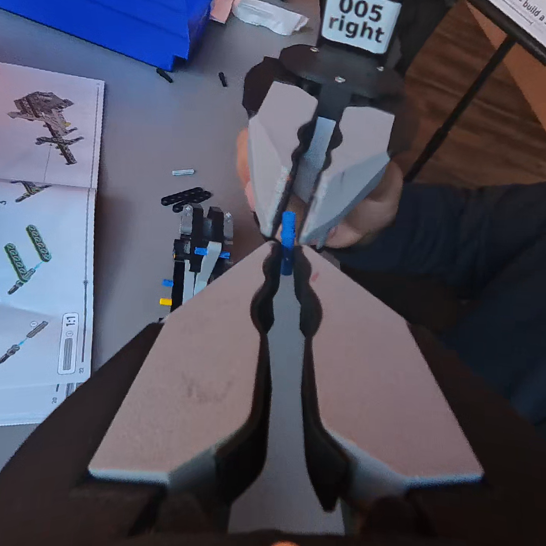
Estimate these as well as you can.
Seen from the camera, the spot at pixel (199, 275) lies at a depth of 0.31 metres.
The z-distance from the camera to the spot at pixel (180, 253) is 0.32 metres.
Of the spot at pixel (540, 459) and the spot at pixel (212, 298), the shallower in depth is the spot at pixel (540, 459).
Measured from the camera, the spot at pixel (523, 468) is 0.06 metres away.
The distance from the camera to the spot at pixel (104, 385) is 0.08 metres.
